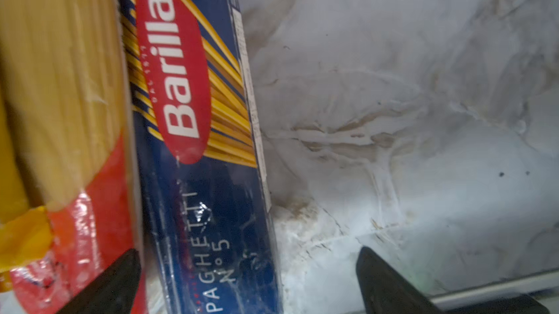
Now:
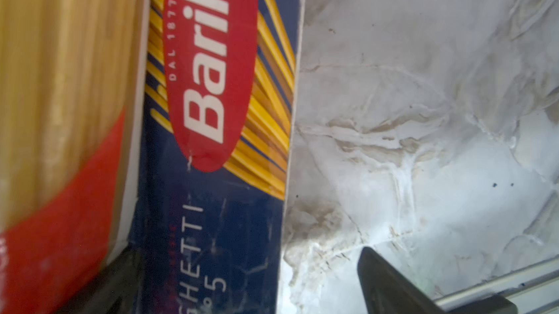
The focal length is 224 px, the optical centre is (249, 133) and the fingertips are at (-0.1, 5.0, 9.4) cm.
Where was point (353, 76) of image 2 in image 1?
[312, 83]
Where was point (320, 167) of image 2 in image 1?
[290, 167]
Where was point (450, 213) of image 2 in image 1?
[444, 206]
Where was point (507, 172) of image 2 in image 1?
[518, 159]
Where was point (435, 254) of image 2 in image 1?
[431, 248]
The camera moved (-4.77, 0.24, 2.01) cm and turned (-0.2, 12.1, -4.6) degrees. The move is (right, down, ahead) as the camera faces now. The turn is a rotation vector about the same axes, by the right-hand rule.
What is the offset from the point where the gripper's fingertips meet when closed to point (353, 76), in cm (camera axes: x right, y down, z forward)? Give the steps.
Match in image 1: (312, 83)
Lens distortion: small
Corrected for the turn = (312, 83) rotated by (0.2, -12.1, 4.6) degrees = (267, 87)
Parallax in x = 267 - 353 = -86 px
Pixels from centre = 267 - 249 = 18 px
Depth = (focal length × move right - pixels from centre × move ahead) / parallax = (224 × (-4.77) - 18 × 2.01) / (-86) = (-1068.48 - 36.18) / (-86) = -1104.66 / (-86) = 12.8 cm
Right of the camera ≈ 6.0 cm
Down from the camera ≈ -3.1 cm
From the fingertips = (right, down, depth) - fingertips = (6.0, -3.1, 12.8) - (-0.1, 5.0, 9.4) = (6.1, -8.1, 3.4) cm
Between the fingers? no
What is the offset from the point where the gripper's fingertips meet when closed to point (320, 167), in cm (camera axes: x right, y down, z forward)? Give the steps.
Match in image 1: (290, 167)
Lens distortion: small
Corrected for the turn = (290, 167) rotated by (0.2, -12.1, 4.6) degrees = (240, 167)
Parallax in x = 240 - 320 = -80 px
Pixels from centre = 240 - 249 = -9 px
Depth = (focal length × move right - pixels from centre × move ahead) / parallax = (224 × (-4.77) - (-9) × 2.01) / (-80) = (-1068.48 - (-18.09)) / (-80) = -1050.39 / (-80) = 13.1 cm
Right of the camera = (x - centre x) × depth / focal length = (320 - 249) × 13.1 / 224 = 4.2 cm
Down from the camera = (y - centre y) × depth / focal length = (167 - 133) × 13.1 / 224 = 2.0 cm
From the fingertips = (right, down, depth) - fingertips = (4.2, 2.0, 13.1) - (-0.1, 5.0, 9.4) = (4.3, -3.0, 3.7) cm
Between the fingers? no
